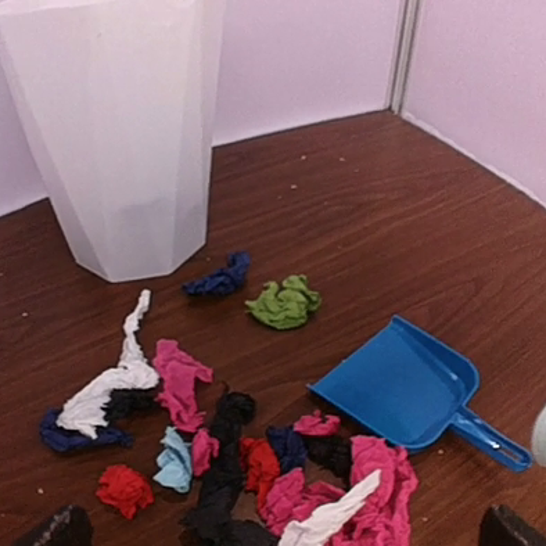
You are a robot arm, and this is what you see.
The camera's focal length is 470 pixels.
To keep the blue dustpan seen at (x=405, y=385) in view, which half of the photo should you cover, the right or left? Left.
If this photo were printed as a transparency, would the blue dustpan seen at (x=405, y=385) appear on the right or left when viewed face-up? Right.
